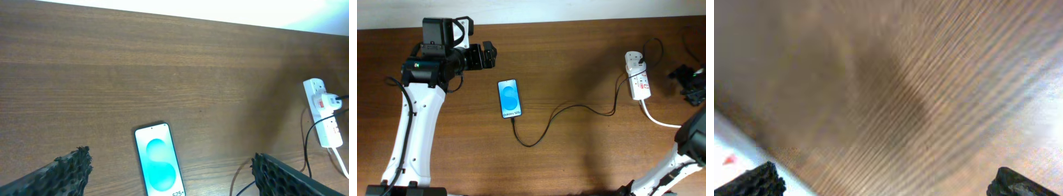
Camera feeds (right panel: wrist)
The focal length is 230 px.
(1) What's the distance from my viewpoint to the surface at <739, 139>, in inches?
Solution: Roughly 6.8 in
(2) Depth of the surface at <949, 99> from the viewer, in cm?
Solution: Roughly 13.9 cm
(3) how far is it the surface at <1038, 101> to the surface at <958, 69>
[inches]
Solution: Roughly 1.9 in
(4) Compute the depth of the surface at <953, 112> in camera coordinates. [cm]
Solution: Roughly 14.0 cm
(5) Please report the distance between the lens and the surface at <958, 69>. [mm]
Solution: Roughly 134 mm
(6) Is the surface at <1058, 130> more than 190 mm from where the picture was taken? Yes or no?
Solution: No
